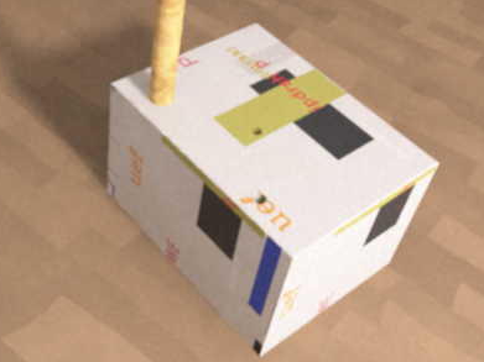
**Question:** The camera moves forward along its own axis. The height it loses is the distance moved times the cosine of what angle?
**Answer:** 44°

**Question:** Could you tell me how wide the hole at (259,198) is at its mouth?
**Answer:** 5 mm

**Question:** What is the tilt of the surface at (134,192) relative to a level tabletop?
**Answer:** 90°

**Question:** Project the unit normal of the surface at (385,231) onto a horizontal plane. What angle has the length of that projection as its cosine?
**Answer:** 0°

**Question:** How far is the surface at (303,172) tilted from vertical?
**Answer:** 90°

